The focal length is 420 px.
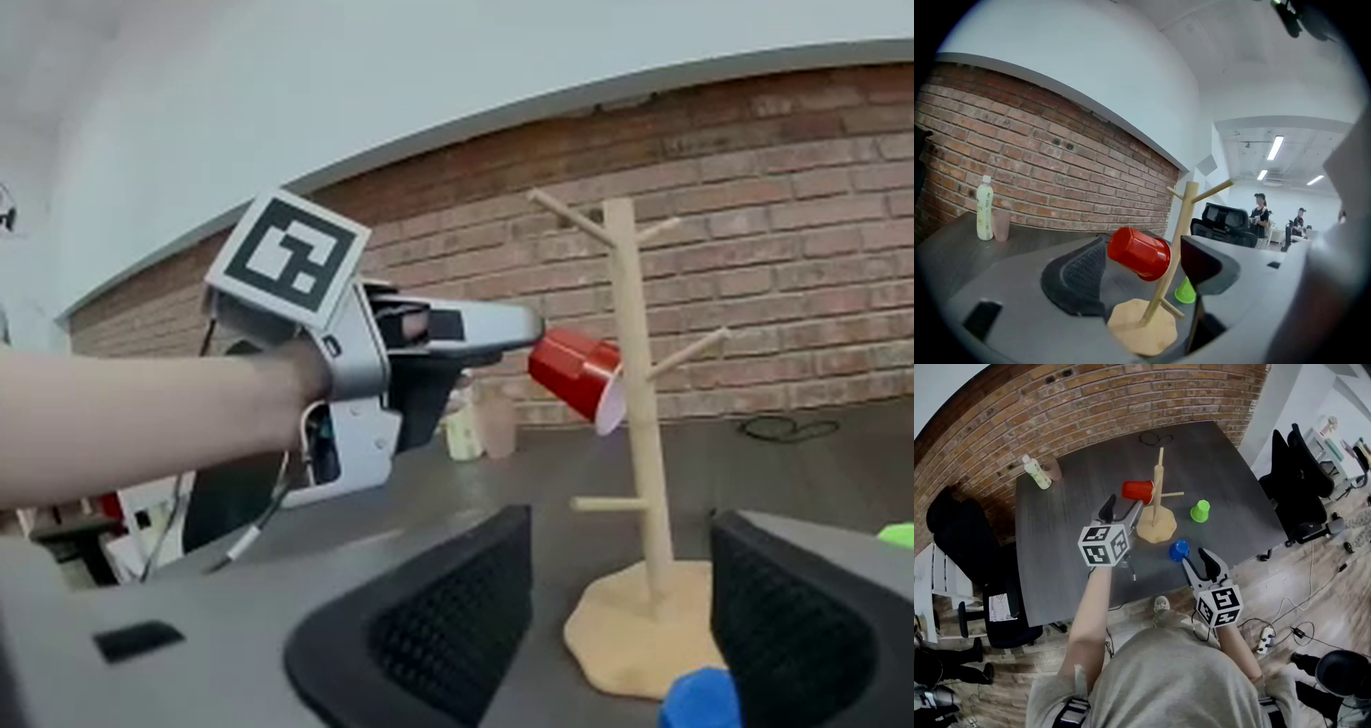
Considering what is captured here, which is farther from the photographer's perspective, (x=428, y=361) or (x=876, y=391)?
(x=876, y=391)

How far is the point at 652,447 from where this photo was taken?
0.272 meters

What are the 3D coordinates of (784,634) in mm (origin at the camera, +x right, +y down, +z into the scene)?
(61, 60, 63)

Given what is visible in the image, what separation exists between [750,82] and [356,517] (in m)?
1.055

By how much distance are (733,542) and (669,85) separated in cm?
83.3

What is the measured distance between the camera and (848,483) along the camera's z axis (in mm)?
362

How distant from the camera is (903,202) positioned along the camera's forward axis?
1.440 feet

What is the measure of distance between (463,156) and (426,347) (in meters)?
0.855

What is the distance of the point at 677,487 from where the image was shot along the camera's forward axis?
51.4 centimetres

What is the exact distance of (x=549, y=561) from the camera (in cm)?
43.8

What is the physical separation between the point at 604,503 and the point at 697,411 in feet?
2.018

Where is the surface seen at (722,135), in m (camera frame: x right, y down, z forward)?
(0.488, -0.447, 0.621)

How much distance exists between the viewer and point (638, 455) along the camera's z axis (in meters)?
0.278

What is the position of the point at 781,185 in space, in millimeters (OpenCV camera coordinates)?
(586, -334, 575)

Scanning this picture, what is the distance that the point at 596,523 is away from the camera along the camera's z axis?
0.490 metres

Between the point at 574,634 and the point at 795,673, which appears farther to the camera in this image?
the point at 574,634

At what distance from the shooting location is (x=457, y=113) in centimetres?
79.7

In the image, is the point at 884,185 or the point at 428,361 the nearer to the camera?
the point at 428,361

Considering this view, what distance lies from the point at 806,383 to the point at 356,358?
2.620 ft

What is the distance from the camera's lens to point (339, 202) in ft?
3.959

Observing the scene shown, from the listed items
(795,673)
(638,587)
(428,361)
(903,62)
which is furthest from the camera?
(903,62)

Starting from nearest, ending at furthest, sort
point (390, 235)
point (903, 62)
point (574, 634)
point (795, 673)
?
1. point (795, 673)
2. point (574, 634)
3. point (903, 62)
4. point (390, 235)

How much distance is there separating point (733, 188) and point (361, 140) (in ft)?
2.756
